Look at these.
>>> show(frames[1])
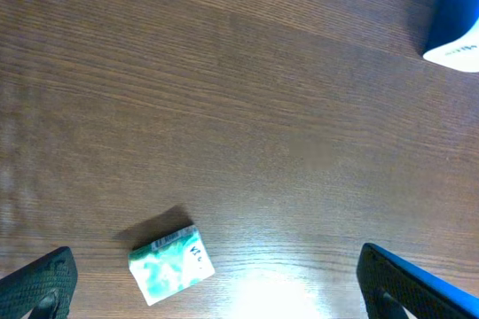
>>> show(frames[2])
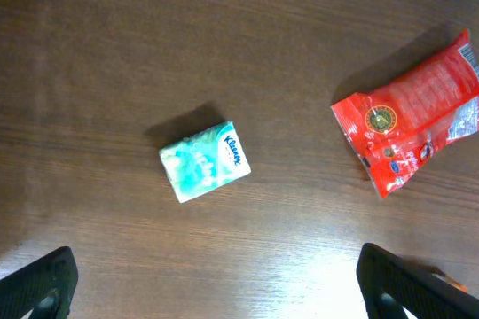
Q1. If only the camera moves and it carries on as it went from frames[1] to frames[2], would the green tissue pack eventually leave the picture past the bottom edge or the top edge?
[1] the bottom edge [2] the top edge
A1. 2

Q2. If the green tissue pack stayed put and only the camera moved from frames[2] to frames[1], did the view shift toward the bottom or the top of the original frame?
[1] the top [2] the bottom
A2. 1

